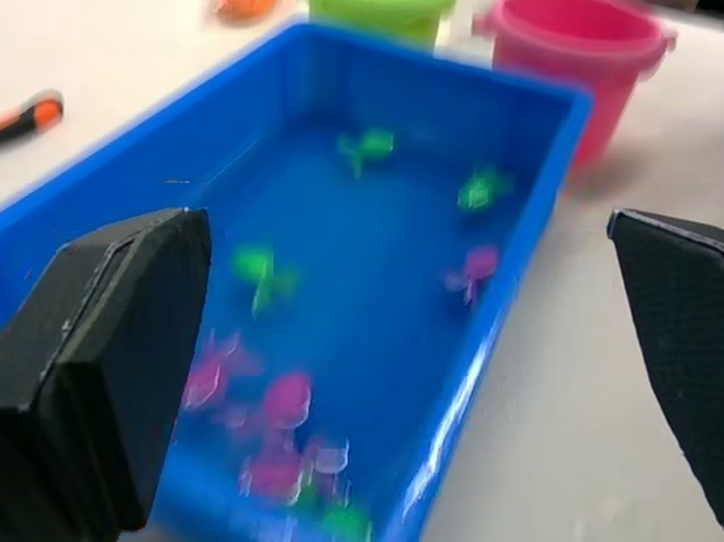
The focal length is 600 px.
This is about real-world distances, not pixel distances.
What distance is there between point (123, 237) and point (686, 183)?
412 millimetres

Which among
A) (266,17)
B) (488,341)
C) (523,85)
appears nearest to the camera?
(488,341)

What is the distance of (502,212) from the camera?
0.333 meters

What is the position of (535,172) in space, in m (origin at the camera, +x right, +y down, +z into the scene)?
(0.100, -0.057, 0.338)

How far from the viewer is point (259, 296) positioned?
272mm

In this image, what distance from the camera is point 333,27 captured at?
355 mm

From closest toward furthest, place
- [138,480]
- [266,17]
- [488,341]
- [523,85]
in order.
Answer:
[138,480] < [488,341] < [523,85] < [266,17]

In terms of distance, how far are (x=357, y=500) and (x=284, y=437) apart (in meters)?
0.036

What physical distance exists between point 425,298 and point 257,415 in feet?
0.317

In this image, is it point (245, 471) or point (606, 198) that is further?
point (606, 198)

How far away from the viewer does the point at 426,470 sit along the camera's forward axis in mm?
159

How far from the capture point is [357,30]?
13.88 inches

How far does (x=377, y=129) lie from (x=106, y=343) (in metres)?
0.332

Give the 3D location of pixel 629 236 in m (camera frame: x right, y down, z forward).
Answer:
(0.042, -0.006, 0.093)

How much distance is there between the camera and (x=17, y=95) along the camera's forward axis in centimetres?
42.6

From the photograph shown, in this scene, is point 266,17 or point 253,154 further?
point 266,17

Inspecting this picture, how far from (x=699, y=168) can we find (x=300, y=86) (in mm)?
284

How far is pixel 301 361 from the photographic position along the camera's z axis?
0.248 m

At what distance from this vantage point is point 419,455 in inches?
6.40

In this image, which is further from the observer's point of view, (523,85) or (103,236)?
(523,85)

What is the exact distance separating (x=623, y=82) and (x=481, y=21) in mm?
96

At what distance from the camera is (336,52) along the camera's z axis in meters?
0.356

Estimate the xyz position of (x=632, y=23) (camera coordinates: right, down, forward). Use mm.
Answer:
(179, -164, 382)
